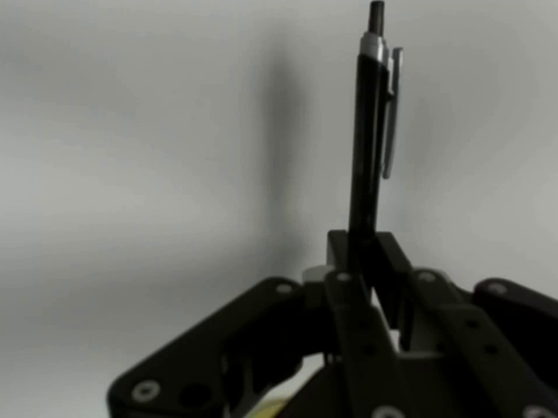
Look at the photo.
**Question:** What's the depth to the pen at (368, 133)?
**Answer:** 14cm

**Question:** Let me know the depth of point (483, 354).
**Answer:** 9cm

**Question:** Tell me the distance between the camera and point (131, 37).
**Answer:** 18cm

**Question:** Is point (304, 186) out past 10cm from the camera? Answer yes or no.
**Answer:** Yes

**Question:** How far is point (56, 44) from where the picture was taken?
**Answer:** 19cm

**Question:** distance between point (318, 211) and the pen at (368, 133)?
**Answer:** 6cm

